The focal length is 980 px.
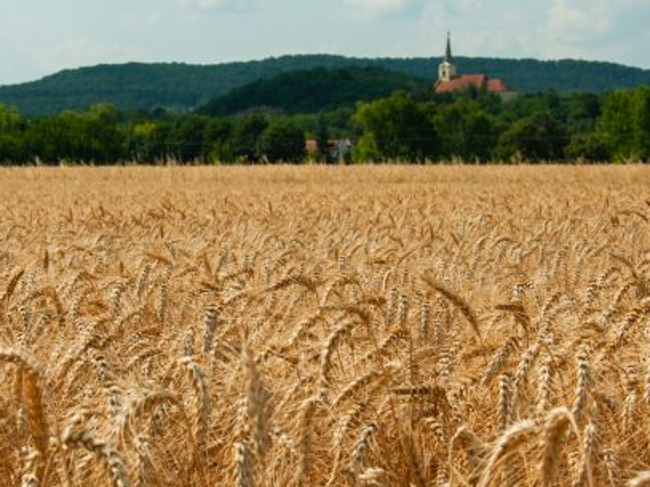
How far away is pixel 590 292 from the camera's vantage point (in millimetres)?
4967

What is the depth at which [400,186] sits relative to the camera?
66.6ft

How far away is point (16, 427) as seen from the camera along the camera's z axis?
2668 millimetres

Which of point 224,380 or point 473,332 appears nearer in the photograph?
point 224,380

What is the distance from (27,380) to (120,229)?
8.00 meters

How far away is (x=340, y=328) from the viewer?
9.72 ft

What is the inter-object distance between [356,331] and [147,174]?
22.8 metres

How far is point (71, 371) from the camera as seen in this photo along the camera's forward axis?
3086mm

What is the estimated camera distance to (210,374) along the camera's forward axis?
3.25 m

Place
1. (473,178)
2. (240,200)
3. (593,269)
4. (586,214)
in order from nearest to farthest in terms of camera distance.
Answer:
1. (593,269)
2. (586,214)
3. (240,200)
4. (473,178)

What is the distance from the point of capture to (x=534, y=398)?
10.9ft

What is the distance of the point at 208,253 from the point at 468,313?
3316 mm

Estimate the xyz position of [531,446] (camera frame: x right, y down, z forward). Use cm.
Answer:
(54, 54, 266)

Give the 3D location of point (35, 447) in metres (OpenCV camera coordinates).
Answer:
(-0.69, 0.49, 2.30)

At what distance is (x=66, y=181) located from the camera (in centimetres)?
2451

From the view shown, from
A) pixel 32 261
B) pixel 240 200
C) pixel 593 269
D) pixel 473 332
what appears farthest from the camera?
pixel 240 200

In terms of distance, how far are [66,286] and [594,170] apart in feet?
76.4

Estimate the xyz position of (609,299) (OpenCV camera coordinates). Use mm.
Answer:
(1387, 272, 4931)

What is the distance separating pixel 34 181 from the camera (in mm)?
24368

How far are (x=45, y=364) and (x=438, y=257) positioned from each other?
12.7 ft

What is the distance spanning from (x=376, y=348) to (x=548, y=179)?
20744mm

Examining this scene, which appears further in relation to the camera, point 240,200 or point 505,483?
point 240,200
